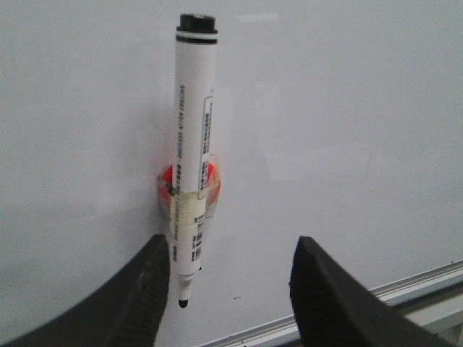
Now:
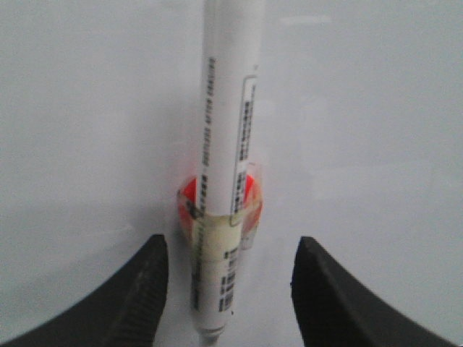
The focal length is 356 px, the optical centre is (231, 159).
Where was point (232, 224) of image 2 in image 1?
[199, 198]
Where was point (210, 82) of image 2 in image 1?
[181, 101]
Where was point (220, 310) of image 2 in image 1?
[192, 260]
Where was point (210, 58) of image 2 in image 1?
[181, 85]
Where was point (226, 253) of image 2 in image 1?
[196, 218]
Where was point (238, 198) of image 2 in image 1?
[203, 179]
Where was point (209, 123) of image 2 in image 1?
[181, 128]
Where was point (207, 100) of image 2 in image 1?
[180, 113]
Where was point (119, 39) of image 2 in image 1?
[111, 65]
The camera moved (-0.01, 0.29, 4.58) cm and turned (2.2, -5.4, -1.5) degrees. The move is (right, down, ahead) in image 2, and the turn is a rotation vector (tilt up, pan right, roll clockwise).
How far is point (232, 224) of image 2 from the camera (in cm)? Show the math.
Same point in image 1: (199, 198)
Lens distortion: small
Without the rotation = (199, 198) rotated by (-2.2, 5.4, 1.5) degrees = (231, 211)
Parallax in y = 211 − 224 = -13 px
Pixels from centre = 211 − 159 = 52 px
Depth = (focal length × move down − pixels from centre × move ahead) / parallax = (356 × 0.29 − 52 × 4.58) / (-13) = (103.24 − 238.16) / (-13) = -134.92 / (-13) = 10.4 cm
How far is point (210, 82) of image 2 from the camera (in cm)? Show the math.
Same point in image 1: (181, 101)
Lens distortion: small
Without the rotation = (181, 101) rotated by (-2.2, 5.4, 1.5) degrees = (216, 115)
Parallax in y = 115 − 82 = 33 px
Pixels from centre = 115 − 159 = -44 px
Depth = (focal length × move down − pixels from centre × move ahead) / parallax = (356 × 0.29 − (-44) × 4.58) / 33 = (103.24 − (-201.52)) / 33 = 304.76 / 33 = 9.2 cm
